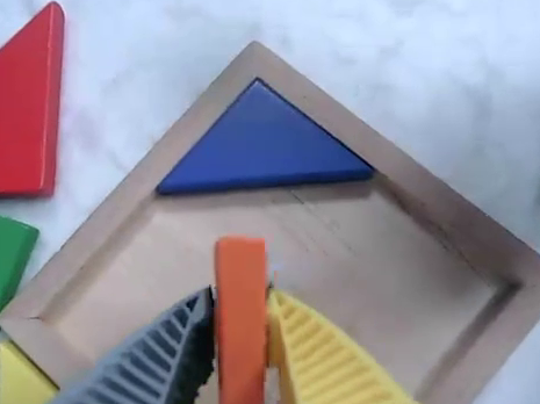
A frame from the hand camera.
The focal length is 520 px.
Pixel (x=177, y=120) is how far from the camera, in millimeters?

179

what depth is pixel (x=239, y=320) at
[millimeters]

112

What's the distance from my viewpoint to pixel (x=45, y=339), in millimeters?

158

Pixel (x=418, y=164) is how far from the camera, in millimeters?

164

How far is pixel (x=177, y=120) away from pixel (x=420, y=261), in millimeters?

92

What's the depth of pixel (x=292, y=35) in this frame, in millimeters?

184

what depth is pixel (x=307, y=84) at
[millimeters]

171

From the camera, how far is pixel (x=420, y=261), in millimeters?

165

